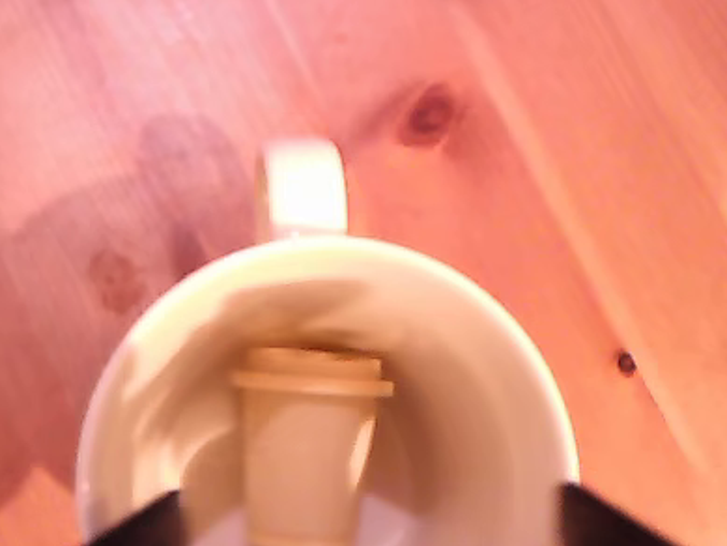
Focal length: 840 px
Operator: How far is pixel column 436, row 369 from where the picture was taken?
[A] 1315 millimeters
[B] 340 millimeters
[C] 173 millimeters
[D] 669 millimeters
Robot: C
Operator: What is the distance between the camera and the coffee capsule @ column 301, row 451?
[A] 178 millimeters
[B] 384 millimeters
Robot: A
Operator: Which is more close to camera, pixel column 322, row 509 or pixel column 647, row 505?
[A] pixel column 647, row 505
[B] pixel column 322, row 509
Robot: B
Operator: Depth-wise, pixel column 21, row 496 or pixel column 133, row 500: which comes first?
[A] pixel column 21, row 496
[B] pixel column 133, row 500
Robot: B
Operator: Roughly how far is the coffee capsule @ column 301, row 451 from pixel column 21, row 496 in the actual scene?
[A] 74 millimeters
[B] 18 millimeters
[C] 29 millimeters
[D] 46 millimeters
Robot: A
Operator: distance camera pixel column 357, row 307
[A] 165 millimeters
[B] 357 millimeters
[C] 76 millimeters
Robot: A
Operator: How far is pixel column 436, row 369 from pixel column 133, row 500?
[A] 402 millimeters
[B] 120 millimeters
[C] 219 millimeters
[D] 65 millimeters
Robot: D
